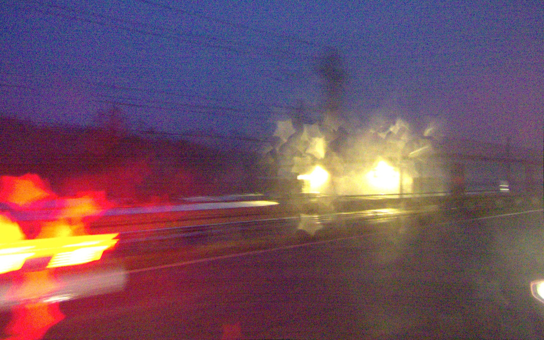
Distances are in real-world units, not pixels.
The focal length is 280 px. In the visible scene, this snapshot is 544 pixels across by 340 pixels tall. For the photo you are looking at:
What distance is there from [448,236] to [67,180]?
8.03 metres

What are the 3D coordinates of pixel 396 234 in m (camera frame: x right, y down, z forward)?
(3.25, 1.58, 7.38)

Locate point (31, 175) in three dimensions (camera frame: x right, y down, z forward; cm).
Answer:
(-147, 2, 169)

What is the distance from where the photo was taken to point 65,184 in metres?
1.87

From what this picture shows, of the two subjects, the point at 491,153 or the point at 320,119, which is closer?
the point at 320,119

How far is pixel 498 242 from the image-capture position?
21.4ft

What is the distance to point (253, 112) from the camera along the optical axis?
39.0 feet

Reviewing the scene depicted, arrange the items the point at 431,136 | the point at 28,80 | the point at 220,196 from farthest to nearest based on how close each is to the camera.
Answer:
the point at 431,136 → the point at 220,196 → the point at 28,80

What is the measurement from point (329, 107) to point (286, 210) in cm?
531

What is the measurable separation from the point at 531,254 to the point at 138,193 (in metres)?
7.21

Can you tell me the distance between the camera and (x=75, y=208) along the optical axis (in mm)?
1749

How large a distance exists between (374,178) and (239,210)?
166 feet

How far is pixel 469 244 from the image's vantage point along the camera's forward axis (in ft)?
20.7

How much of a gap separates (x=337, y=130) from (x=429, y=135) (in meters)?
39.8

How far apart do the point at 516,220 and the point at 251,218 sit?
30.7 feet

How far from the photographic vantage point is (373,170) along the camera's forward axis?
173 ft

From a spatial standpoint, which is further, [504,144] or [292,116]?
[504,144]

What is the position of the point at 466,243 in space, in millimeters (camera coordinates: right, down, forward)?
(4428, 1577, 6426)

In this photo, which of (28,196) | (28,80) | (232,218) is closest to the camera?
(28,80)

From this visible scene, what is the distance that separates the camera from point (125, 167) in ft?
6.23

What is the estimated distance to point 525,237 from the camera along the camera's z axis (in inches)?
280

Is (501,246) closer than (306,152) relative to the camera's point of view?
Yes

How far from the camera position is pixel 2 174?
165cm
